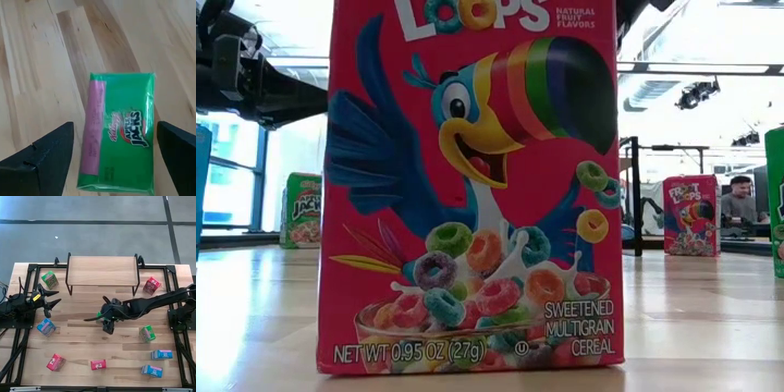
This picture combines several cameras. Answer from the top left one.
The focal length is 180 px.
the green cereal box seen at [117, 133] depth value ... 10.0 cm
